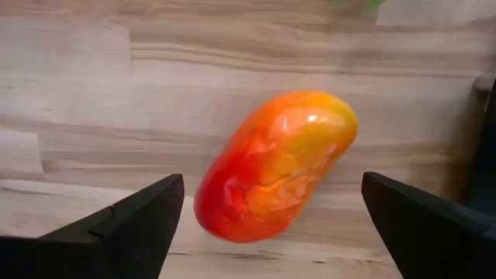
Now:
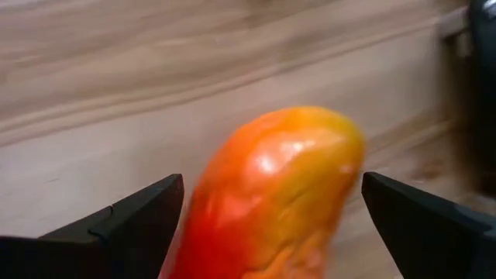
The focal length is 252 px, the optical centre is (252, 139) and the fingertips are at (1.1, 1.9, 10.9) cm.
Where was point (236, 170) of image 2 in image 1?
[266, 123]
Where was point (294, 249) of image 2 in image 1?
[289, 180]
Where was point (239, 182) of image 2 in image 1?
[266, 132]
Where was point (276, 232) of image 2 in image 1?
[280, 167]
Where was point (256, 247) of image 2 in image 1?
[266, 172]
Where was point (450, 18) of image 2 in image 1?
[491, 77]
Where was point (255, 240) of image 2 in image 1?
[266, 168]
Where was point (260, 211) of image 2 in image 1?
[273, 152]
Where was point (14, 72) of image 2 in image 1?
[163, 14]
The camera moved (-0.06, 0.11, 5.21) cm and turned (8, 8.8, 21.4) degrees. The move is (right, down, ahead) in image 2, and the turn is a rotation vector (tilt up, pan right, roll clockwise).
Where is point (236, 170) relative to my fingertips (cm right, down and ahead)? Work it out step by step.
Same point in image 1: (266, 123)
Lens distortion: small
Without the rotation = (266, 123) rotated by (-8, -8.8, -21.4) degrees = (228, 161)
Disparity in y = 161 - 170 = -9 px, too small to triangulate
Depth by eye: about 10.5 cm
Right of the camera = (x - centre x) * depth / focal length = (236 - 252) * 10.5 / 252 = -0.7 cm
Down from the camera = (y - centre y) * depth / focal length = (170 - 139) * 10.5 / 252 = 1.3 cm
Offset = (right, down, depth) - fingertips = (-0.7, 1.3, 10.5) - (1.1, 1.9, 10.9) = (-1.8, -0.6, -0.4) cm
Between the fingers? yes
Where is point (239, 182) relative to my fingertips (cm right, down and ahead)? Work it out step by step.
Same point in image 1: (266, 132)
Lens distortion: small
Without the rotation = (266, 132) rotated by (-8, -8.8, -21.4) degrees = (231, 169)
Disparity in y = 169 - 182 = -13 px
Pixels from centre = 169 - 139 = 30 px
Depth = (focal length * move down - pixels from centre * move ahead) / disparity = (252 * 0.11 - 30 * 5.21) / (-13) = (27.72 - 156.3) / (-13) = -128.58 / (-13) = 9.9 cm
Right of the camera = (x - centre x) * depth / focal length = (239 - 252) * 9.9 / 252 = -0.5 cm
Down from the camera = (y - centre y) * depth / focal length = (182 - 139) * 9.9 / 252 = 1.7 cm
Offset = (right, down, depth) - fingertips = (-0.5, 1.7, 9.9) - (1.1, 1.9, 10.9) = (-1.6, -0.2, -1.0) cm
Between the fingers? yes
